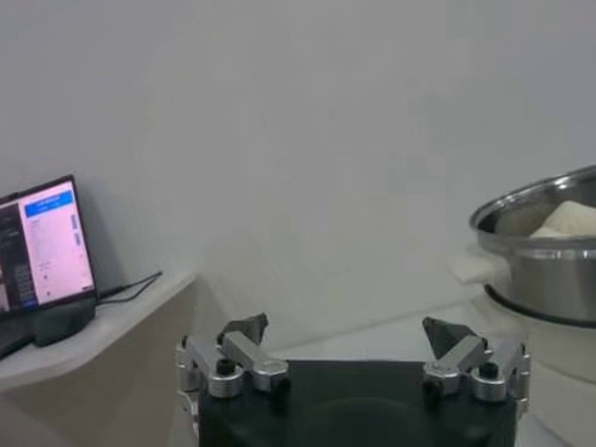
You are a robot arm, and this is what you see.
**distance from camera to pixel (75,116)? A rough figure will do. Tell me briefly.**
The distance between the lens and pixel (75,116) is 0.81 metres.

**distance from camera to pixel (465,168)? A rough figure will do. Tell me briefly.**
The distance between the lens and pixel (465,168) is 0.68 metres.

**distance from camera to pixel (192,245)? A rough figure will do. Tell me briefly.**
The distance between the lens and pixel (192,245) is 0.82 metres.

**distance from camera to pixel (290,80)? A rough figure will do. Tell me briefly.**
The distance between the lens and pixel (290,80) is 0.71 metres.

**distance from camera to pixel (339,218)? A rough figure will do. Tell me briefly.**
The distance between the lens and pixel (339,218) is 0.75 metres.

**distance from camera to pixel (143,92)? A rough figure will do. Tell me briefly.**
The distance between the lens and pixel (143,92) is 0.77 metres.

